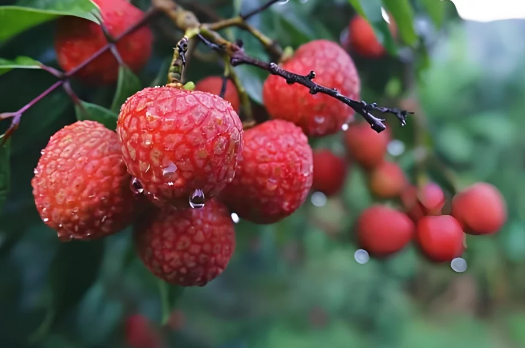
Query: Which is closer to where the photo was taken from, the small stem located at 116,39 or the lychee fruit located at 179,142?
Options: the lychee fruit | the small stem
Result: the lychee fruit
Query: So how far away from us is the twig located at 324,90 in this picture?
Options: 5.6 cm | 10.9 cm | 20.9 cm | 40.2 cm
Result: 20.9 cm
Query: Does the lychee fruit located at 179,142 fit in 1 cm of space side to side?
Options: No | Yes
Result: No
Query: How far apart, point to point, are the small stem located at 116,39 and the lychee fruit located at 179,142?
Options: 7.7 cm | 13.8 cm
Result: 7.7 cm
